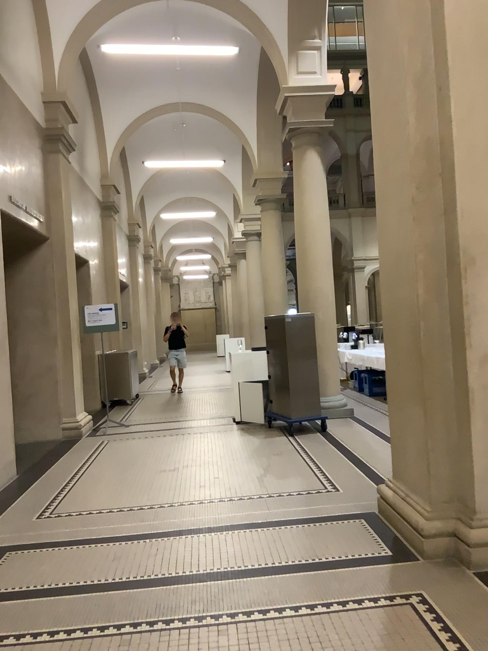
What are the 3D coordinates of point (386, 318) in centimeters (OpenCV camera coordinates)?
(91, -4, 349)

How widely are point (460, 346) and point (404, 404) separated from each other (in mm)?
551

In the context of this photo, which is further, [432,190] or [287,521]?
[287,521]

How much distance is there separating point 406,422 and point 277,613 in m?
1.42

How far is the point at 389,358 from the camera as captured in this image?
3523mm

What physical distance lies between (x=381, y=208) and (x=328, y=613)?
7.64 ft

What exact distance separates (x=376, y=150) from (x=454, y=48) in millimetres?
771

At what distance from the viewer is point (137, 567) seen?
125 inches

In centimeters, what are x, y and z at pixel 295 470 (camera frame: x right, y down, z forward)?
(45, 133, 491)

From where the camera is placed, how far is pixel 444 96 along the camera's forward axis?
311 centimetres

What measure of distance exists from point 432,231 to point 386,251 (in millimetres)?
313

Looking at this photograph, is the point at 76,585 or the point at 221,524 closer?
the point at 76,585

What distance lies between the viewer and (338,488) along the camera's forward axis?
4.39 m

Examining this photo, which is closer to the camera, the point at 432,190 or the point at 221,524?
the point at 432,190

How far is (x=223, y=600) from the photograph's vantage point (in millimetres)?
2768

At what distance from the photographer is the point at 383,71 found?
3.54 m

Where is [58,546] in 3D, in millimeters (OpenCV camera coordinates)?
(-1229, 1469, 3574)

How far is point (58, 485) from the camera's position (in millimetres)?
4848

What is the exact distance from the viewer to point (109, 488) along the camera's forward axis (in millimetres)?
4707

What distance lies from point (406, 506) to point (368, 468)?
5.08 feet

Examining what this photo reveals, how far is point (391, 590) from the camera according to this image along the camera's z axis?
275 cm
